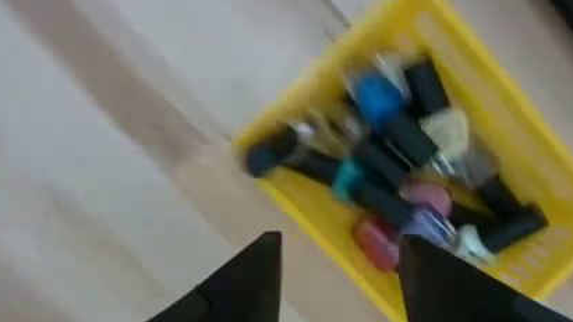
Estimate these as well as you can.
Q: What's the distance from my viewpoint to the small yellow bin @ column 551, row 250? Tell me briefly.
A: Estimated at 20.9 centimetres.
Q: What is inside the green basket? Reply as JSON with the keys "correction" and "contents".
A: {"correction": "The basket is yellow, not green.", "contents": "a jumble of small items, many of them black"}
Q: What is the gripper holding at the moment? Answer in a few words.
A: Nothing that can be seen
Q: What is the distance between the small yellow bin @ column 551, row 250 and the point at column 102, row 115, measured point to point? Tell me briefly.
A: Roughly 23.4 centimetres.
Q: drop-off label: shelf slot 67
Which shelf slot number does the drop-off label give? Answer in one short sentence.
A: The label gives shelf slot 67.
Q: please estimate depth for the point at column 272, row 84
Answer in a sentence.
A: Its depth is about 24.8 centimetres.
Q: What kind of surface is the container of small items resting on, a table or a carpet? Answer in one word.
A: Table
